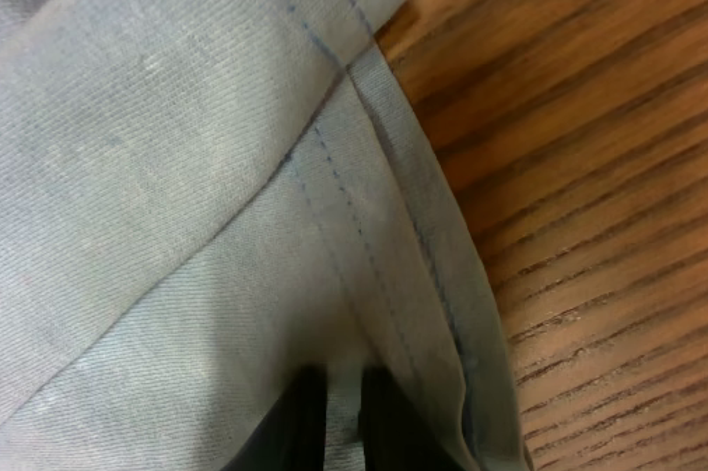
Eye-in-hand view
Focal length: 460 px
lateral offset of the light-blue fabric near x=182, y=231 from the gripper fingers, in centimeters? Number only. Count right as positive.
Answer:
-2.9
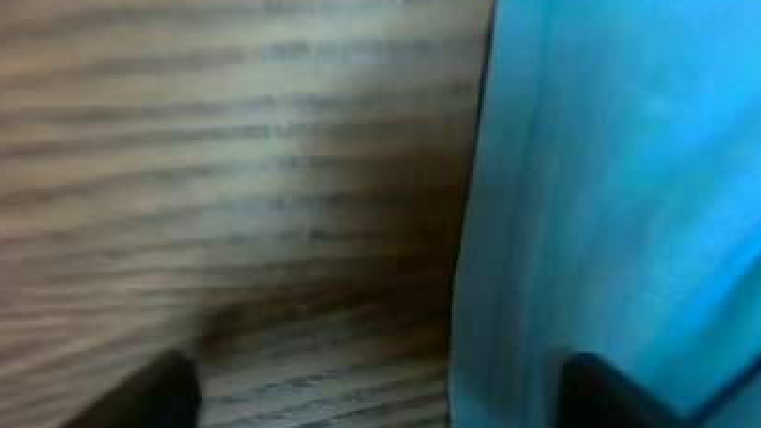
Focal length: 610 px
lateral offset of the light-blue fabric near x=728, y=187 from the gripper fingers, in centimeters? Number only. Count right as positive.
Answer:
6.6
